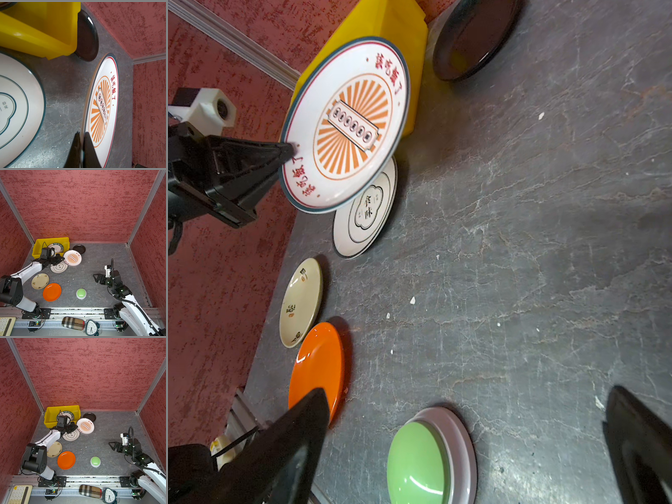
<question>how far sideways is the green dome button @ (426, 458) from the tool tip
(in cm) Count right as positive.</question>
<answer>-2.7</answer>
<question>How much approach distance remains between the fingertips and the green dome button @ (426, 458) (cm)?</question>
<answer>7.1</answer>
<question>How far above or below the gripper's pointing line is the green dome button @ (426, 458) in the wrist camera image (cm)? Positive means up.</question>
<answer>-16.1</answer>
